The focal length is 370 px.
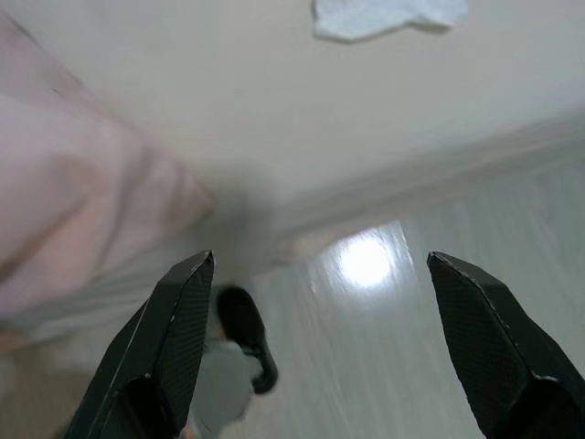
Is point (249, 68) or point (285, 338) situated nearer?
point (249, 68)

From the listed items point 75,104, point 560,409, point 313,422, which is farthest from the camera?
point 313,422

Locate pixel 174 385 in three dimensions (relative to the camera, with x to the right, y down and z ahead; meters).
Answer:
(-0.024, 0.034, 0.075)

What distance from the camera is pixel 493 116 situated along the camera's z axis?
0.792 feet

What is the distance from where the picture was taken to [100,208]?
0.692ft

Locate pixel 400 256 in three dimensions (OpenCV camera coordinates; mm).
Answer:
(198, 76, 674)

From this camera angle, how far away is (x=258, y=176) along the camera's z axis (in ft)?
0.765

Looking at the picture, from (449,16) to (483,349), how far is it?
0.230m

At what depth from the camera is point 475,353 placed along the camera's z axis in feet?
0.274

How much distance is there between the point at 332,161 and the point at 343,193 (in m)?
0.030

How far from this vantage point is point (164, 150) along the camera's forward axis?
0.221m

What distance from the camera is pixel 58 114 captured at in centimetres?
21.3

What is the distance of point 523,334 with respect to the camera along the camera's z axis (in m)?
0.073

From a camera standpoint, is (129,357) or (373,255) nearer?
(129,357)

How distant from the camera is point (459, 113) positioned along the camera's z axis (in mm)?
239

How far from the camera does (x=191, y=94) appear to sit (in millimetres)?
226

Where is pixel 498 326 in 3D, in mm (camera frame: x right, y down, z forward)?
(43, 23, 76)

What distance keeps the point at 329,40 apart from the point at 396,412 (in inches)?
25.11

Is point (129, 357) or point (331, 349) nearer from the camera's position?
point (129, 357)

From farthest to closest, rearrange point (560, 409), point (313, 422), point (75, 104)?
1. point (313, 422)
2. point (75, 104)
3. point (560, 409)

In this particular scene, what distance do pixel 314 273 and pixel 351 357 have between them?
0.541ft

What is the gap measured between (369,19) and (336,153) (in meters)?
0.088

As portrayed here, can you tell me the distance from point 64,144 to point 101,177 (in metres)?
0.027
